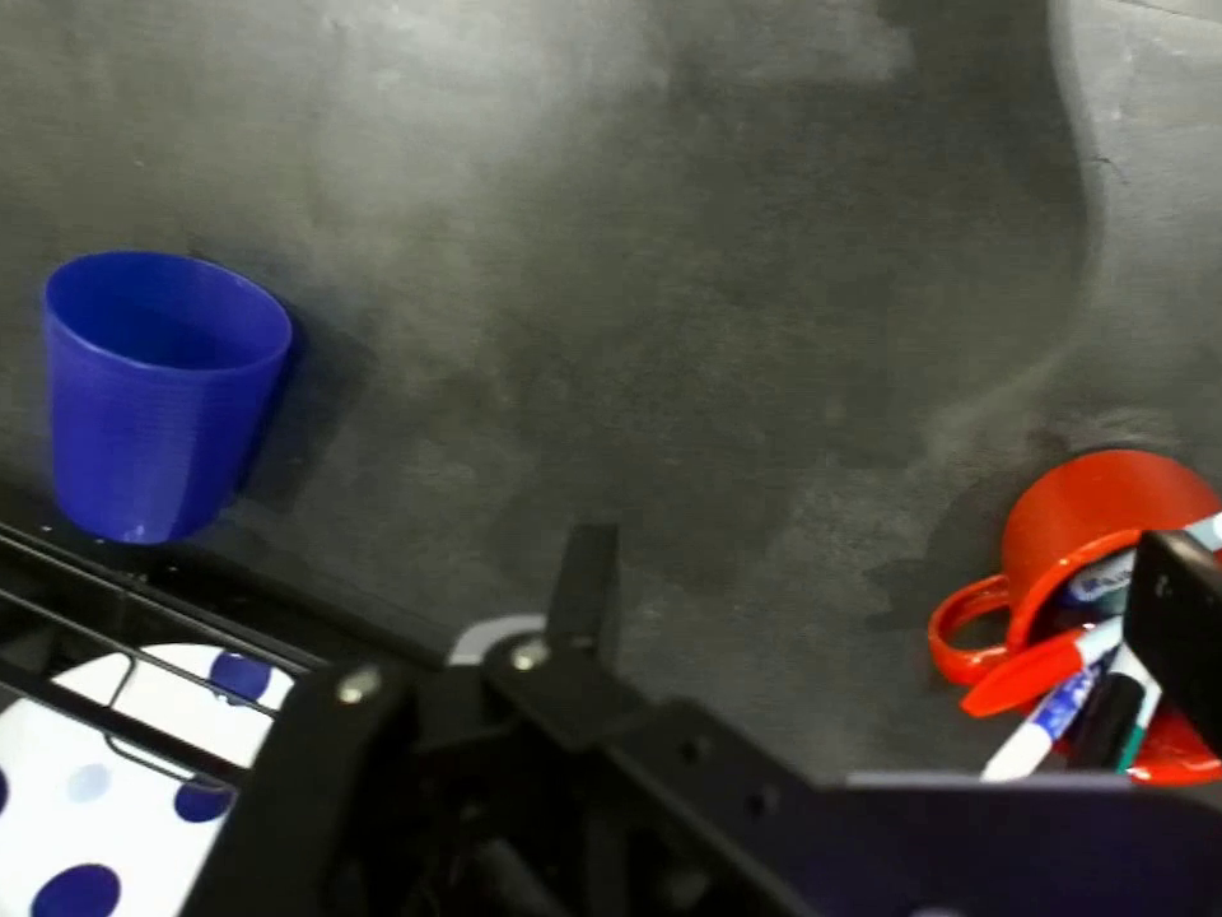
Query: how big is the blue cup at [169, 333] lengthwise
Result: approximately 11.8 centimetres
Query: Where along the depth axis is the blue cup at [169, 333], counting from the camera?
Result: approximately 39.1 centimetres
